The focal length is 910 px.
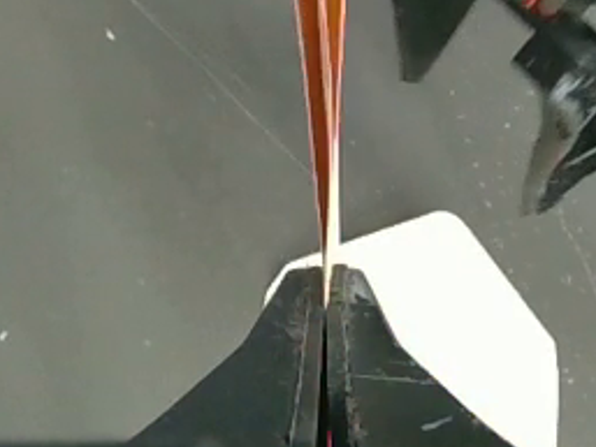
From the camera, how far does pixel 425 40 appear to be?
0.420 m

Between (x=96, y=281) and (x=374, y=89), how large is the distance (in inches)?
7.48

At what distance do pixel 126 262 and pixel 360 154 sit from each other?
14.0cm

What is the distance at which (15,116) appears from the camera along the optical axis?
42.2 cm

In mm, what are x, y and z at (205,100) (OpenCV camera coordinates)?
(-47, -63, 460)

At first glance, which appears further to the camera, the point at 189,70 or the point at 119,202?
the point at 189,70

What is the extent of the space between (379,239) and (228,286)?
0.279 ft

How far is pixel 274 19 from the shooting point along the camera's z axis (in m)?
0.496

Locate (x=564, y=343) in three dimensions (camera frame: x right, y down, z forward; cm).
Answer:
(14.2, 6.4, 48.1)

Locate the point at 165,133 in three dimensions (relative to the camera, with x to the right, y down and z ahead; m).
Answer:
(-0.065, -0.045, 0.446)

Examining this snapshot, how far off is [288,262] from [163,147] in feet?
0.272

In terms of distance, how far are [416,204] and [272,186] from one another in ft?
0.264

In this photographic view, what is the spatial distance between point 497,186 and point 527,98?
6.9 cm

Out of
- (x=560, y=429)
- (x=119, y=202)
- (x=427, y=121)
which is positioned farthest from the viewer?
(x=427, y=121)

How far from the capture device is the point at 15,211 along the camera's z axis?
15.97 inches

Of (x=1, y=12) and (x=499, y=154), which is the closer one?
(x=1, y=12)

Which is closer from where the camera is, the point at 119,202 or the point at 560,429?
the point at 119,202

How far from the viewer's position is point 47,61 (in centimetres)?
43.9

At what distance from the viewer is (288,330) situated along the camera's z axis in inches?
4.39

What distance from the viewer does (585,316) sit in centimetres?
49.3

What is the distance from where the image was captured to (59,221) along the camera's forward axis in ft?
1.350

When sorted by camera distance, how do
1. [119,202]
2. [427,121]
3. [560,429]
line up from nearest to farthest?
[119,202], [560,429], [427,121]

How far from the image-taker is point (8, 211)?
1.328ft
